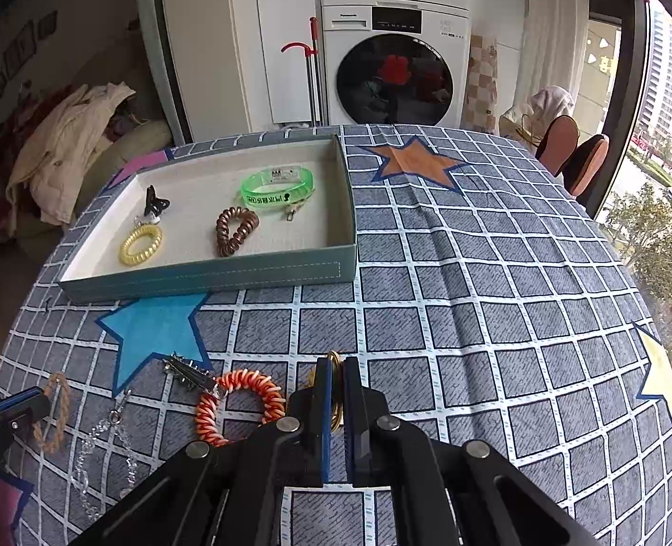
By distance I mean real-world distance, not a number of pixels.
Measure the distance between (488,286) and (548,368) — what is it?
81mm

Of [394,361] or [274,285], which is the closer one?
[394,361]

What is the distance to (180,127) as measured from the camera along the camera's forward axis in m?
0.96

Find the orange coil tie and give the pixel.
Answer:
[240, 403]

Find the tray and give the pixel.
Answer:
[209,273]

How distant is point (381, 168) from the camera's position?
13.08 inches

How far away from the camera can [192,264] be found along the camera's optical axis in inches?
7.36

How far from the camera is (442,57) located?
91.2 cm

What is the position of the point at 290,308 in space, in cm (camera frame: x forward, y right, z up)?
(20.0, -3.2, -2.5)

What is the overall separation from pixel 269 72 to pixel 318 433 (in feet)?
4.61

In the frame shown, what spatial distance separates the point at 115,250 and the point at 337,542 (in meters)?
0.34

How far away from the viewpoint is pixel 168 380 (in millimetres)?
165

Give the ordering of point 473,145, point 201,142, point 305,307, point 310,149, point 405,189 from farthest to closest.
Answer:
point 201,142, point 473,145, point 310,149, point 405,189, point 305,307

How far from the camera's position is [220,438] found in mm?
136

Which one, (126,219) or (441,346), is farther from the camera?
(126,219)

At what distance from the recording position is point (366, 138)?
40.5 centimetres

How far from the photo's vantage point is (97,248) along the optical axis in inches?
10.04

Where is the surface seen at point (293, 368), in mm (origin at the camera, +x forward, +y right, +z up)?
(171, -26, -59)

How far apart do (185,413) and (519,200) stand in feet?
1.26
